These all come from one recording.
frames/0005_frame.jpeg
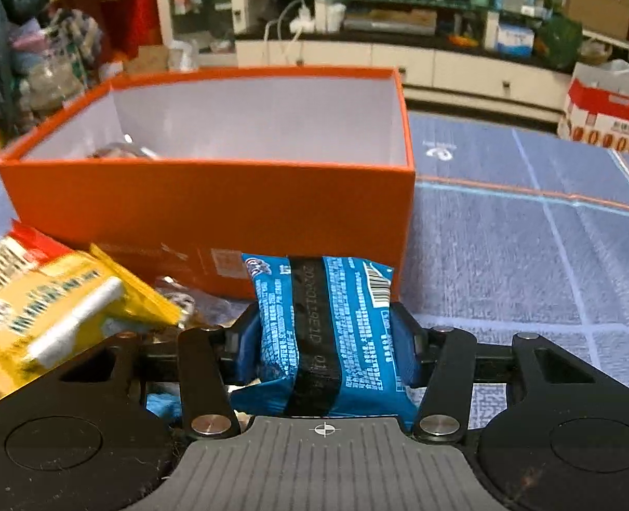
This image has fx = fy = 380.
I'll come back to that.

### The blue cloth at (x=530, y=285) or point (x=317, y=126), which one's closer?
the blue cloth at (x=530, y=285)

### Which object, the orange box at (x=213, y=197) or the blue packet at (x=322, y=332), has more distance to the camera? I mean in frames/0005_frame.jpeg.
Farther: the orange box

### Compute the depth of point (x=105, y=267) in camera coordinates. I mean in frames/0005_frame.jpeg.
7.3 in.

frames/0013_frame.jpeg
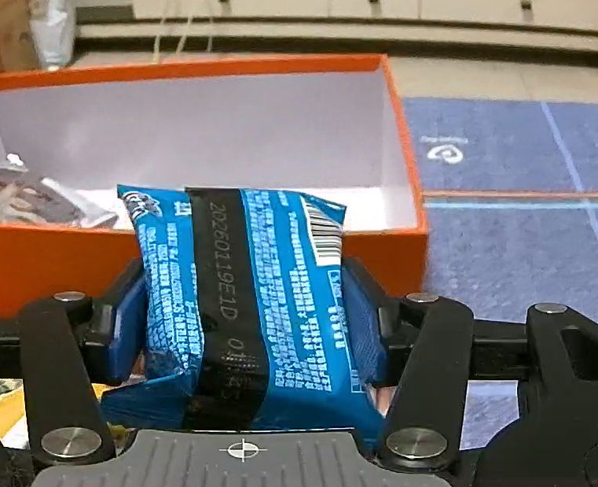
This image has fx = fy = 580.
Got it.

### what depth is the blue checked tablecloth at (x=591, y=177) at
The depth is 16.4 in.

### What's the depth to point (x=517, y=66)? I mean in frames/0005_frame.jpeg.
Around 45.9 in.

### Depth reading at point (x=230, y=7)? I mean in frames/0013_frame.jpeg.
The camera is 59.1 in from point (x=230, y=7).

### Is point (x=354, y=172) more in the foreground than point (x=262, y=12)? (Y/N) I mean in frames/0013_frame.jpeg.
Y

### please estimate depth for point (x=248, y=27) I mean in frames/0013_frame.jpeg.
It's roughly 60.3 in from the lens.

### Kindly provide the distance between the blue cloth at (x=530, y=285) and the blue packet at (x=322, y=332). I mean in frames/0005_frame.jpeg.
Close to 7.8 in.

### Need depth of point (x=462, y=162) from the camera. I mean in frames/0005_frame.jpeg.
It's about 14.7 in away.

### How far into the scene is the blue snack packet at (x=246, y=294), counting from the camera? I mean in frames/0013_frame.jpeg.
Looks like 5.0 in.

